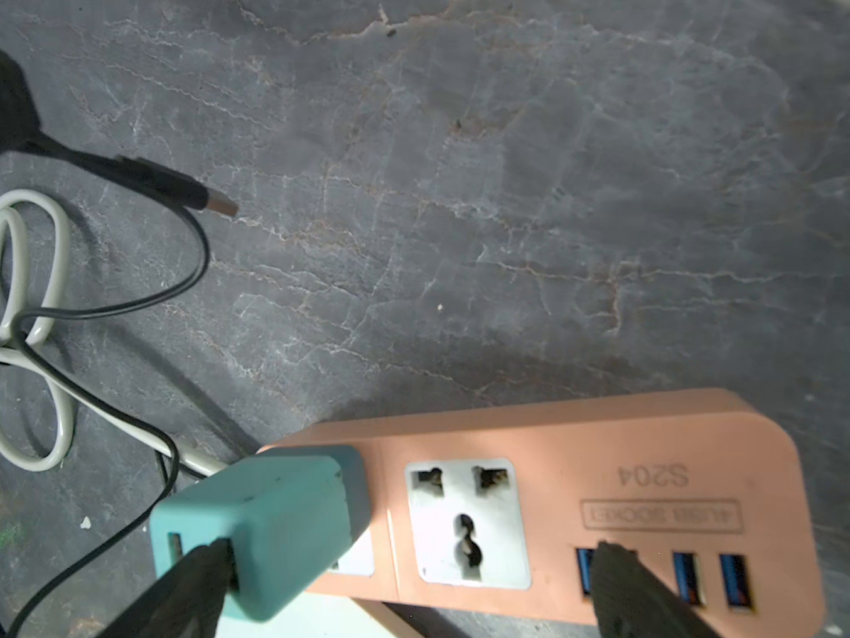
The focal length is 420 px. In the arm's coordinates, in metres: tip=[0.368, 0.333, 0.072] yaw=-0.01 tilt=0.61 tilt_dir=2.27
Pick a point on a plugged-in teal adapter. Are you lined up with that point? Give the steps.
Plugged-in teal adapter: pixel (269, 524)
Going straight down, the gripper lands at: (456, 510)
Offset right in the picture ≈ -0.032 m
Offset up in the picture ≈ 0.007 m, ignoring height (the point only appears below the landing spot because of the viewpoint)
Picture right, in the arm's axes = (cos(yaw), sin(yaw)) = (cos(-0.01), sin(-0.01)) = (1.000, -0.010)
Picture up, in the arm's axes = (-sin(yaw), cos(yaw)) = (0.010, 1.000)
Move = offset right * picture right + offset up * picture up = -0.032 * (1.000, -0.010) + 0.007 * (0.010, 1.000) = (-0.032, 0.007) m
Target = tip + move = (0.368, 0.333) + (-0.032, 0.007) = (0.336, 0.340) m
Distance to move = sqrt((-0.032)^2 + 0.007^2) = 0.033 m
Lined up (within 0.02 m)? 0.033 >= 0.02, so no
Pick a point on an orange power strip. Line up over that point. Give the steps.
Orange power strip: pixel (634, 466)
Going straight down, the gripper lands at: (456, 510)
Offset right in the picture ≈ 0.045 m
Offset up in the picture ≈ 0.018 m
Picture right, in the arm's axes = (cos(yaw), sin(yaw)) = (cos(-0.01), sin(-0.01)) = (1.000, -0.010)
Picture up, in the arm's axes = (-sin(yaw), cos(yaw)) = (0.010, 1.000)
Move = offset right * picture right + offset up * picture up = 0.045 * (1.000, -0.010) + 0.018 * (0.010, 1.000) = (0.045, 0.018) m
Target = tip + move = (0.368, 0.333) + (0.045, 0.018) = (0.413, 0.351) m
Distance to move = sqrt(0.045^2 + 0.018^2) = 0.048 m
Lined up already (within 0.02 m)? 0.048 >= 0.02, so no
